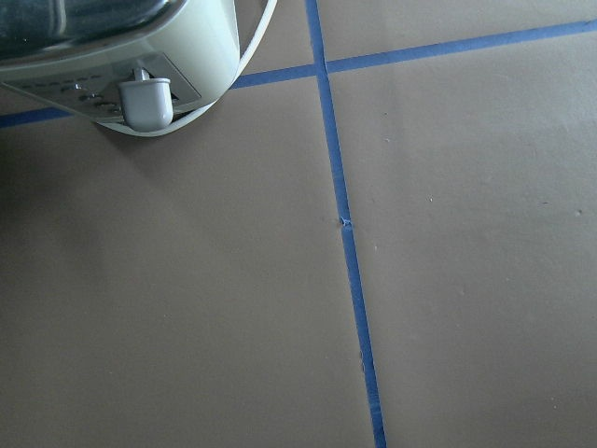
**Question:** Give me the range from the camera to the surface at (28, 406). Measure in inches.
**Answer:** Its depth is about 15.1 in.

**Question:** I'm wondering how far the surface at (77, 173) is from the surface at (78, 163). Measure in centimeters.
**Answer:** I'd say 0.8 cm.

